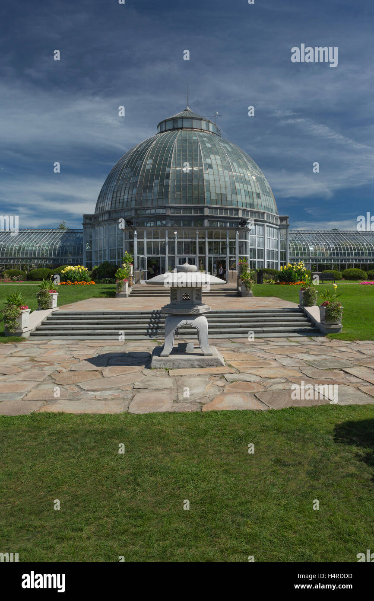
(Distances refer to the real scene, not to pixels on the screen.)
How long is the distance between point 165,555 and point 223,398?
3759mm

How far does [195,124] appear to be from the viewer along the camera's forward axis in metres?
47.8

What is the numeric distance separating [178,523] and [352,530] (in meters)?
1.47

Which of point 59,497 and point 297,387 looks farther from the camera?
point 297,387

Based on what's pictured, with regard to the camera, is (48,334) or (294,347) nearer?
(294,347)

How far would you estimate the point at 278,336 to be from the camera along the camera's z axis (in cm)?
1305

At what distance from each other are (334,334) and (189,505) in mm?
10711

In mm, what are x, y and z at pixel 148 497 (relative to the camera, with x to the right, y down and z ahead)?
(-370, 1908, 3510)

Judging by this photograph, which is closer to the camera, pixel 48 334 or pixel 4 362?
pixel 4 362

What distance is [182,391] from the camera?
6812 millimetres

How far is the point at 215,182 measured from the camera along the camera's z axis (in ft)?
138

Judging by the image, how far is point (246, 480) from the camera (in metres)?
3.80

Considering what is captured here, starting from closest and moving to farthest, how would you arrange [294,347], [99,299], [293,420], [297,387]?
[293,420] < [297,387] < [294,347] < [99,299]

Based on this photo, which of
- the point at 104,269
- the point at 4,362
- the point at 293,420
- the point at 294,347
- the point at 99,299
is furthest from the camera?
the point at 104,269

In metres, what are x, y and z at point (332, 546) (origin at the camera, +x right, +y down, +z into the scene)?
(1.16, 1.96, 2.89)

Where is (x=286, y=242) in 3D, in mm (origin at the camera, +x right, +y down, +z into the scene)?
(13766, -7973, 50156)

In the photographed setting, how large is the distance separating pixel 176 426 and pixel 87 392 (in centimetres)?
238

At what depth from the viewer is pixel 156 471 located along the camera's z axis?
3.97 m

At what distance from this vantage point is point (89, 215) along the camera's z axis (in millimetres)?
49312

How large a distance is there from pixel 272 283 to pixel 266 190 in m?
20.3

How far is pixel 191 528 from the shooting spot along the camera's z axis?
307 cm

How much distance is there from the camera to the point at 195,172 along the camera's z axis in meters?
41.6

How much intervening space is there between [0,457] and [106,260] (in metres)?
42.0
